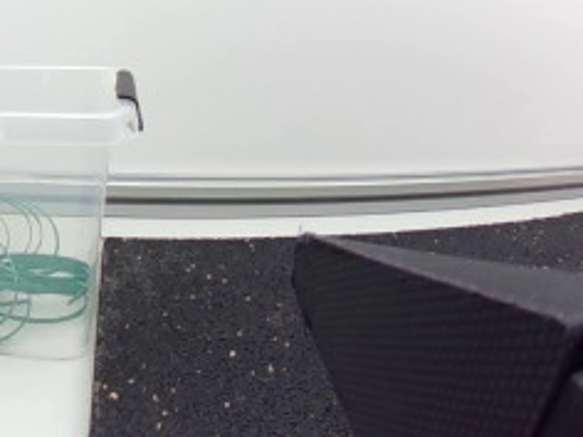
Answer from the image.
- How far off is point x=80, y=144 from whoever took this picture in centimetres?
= 28.0
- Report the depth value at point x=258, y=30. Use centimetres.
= 60.5
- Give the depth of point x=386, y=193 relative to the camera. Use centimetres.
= 68.7
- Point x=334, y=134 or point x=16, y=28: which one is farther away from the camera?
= point x=334, y=134
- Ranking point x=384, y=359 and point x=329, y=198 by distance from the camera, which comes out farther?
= point x=329, y=198
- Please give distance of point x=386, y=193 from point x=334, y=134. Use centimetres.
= 9.7
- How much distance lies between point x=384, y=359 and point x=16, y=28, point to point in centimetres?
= 57.5
